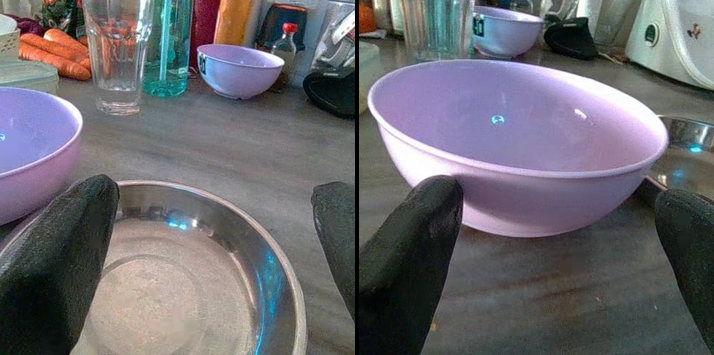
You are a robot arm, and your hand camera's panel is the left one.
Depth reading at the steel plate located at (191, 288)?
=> approx. 17.8 cm
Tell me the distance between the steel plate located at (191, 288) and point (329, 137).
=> approx. 30.8 cm
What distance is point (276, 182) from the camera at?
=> approx. 28.7 cm
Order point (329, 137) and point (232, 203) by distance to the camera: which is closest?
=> point (232, 203)
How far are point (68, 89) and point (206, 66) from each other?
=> approx. 20.4 cm
